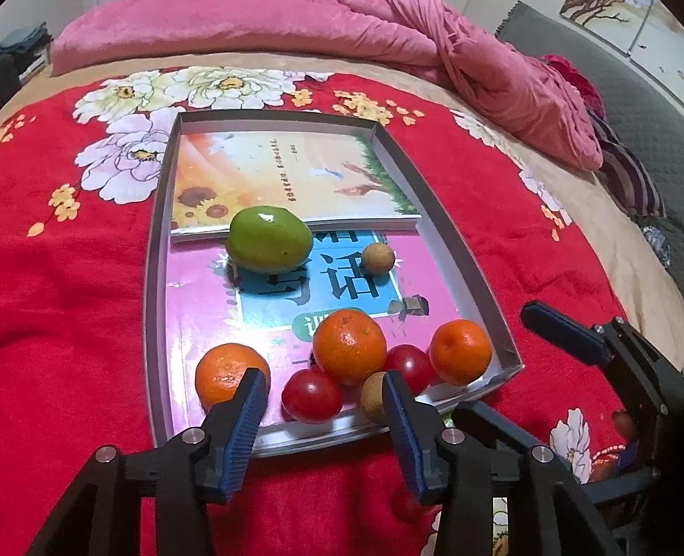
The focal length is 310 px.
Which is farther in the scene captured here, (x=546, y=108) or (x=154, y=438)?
(x=546, y=108)

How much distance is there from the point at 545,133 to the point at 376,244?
0.68 metres

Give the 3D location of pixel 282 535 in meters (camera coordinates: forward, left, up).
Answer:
(0.117, 0.029, -0.133)

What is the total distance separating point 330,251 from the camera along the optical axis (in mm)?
227

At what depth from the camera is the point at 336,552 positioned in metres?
0.12

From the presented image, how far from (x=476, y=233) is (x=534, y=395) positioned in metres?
0.17

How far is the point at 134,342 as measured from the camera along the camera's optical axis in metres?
0.15

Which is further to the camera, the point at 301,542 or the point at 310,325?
the point at 310,325

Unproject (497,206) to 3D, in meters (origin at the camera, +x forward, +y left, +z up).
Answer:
(0.333, -0.188, 0.088)

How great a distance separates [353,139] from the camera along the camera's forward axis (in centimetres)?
32.3

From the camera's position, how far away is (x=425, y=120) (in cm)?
40.0

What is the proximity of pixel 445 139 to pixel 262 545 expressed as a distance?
46.9 cm

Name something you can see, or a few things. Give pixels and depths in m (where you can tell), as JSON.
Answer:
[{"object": "bed", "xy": [597, 254]}, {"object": "red blanket", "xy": [32, 305]}, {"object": "shallow grey tray", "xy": [452, 235], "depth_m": 0.248}]

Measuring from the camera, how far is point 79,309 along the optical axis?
0.15m

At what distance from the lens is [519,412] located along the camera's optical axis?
193mm

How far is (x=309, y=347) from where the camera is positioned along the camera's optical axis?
0.18 m

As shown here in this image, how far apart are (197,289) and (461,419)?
16.5 centimetres

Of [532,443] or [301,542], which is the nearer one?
[532,443]
